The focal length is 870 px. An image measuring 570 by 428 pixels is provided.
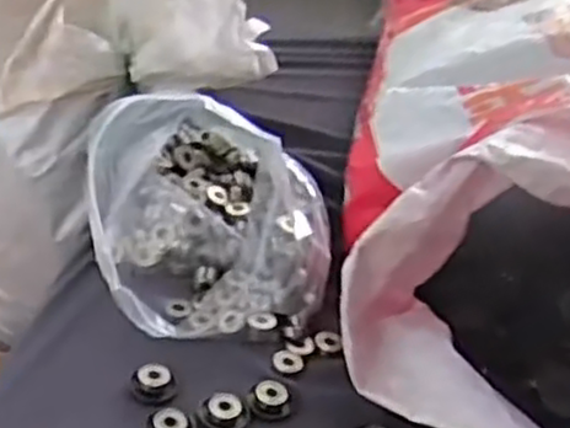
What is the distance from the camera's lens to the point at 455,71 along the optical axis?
2.699 feet

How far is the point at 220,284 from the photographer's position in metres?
0.67

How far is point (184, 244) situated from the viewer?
2.266ft

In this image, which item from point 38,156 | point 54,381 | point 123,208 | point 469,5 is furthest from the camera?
point 469,5

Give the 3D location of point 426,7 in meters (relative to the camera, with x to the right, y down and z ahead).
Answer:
(0.161, -0.234, 1.002)

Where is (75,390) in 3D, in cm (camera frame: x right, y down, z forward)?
(-13.9, 11.7, 57.4)

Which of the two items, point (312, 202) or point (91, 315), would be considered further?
point (312, 202)

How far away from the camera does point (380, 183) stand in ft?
2.32

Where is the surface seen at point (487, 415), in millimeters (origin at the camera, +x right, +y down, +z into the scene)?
(128, 128, 564)

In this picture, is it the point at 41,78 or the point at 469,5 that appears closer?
the point at 41,78

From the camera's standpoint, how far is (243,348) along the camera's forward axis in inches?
25.08

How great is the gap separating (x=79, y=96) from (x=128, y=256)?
0.24m

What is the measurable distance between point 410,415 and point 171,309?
0.651 ft

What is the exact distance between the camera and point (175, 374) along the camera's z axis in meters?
0.60

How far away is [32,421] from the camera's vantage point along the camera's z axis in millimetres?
551

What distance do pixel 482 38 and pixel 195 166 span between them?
30.9 centimetres

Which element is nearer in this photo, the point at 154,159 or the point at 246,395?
the point at 246,395

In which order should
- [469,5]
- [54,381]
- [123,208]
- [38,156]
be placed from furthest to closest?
[469,5], [38,156], [123,208], [54,381]

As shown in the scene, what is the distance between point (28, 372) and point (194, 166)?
249 mm

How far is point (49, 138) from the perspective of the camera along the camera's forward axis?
853mm

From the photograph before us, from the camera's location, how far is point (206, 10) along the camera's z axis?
32.89 inches

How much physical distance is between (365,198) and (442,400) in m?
0.20

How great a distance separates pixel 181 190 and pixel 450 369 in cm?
26.1
